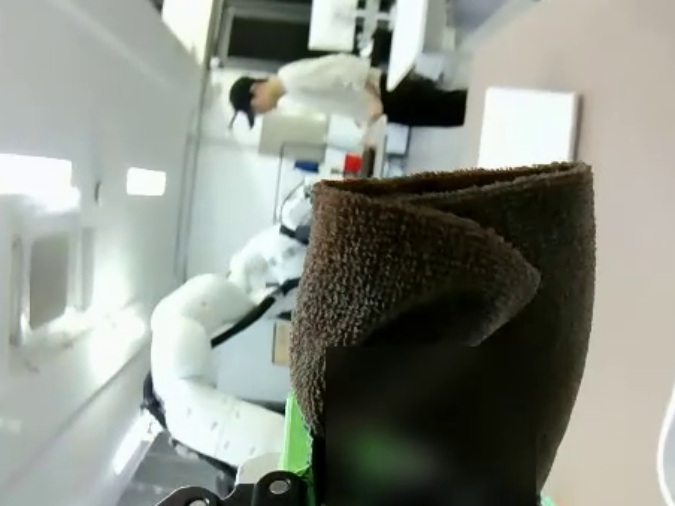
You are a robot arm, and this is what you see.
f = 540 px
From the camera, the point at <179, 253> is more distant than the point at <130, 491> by 1.39 metres.
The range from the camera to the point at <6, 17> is 2.04 metres.
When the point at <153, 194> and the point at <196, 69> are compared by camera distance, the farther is the point at <196, 69>.
